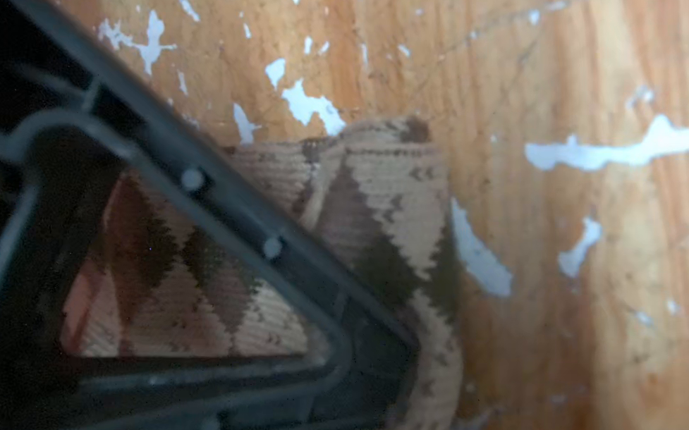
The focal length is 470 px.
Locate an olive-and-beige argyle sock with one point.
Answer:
(379, 216)

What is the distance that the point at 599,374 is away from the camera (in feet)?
0.26

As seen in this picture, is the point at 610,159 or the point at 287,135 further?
the point at 287,135

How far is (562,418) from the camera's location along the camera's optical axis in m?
0.09

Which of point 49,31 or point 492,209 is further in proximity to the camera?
point 492,209

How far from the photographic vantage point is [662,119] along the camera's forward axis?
70 millimetres

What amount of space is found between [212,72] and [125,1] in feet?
0.15

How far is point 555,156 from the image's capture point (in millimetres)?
80

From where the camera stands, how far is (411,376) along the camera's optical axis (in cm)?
8.4

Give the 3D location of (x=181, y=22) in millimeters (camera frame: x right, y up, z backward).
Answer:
(-46, 52, -137)

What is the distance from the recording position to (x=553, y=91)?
3.11 inches

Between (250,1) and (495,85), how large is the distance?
69 mm

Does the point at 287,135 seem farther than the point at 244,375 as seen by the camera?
Yes

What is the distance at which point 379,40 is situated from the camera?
0.324 feet

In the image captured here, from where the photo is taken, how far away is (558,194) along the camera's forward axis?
81 mm

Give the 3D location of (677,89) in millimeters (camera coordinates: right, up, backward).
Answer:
(52, 18, -68)

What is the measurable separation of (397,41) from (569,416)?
75mm
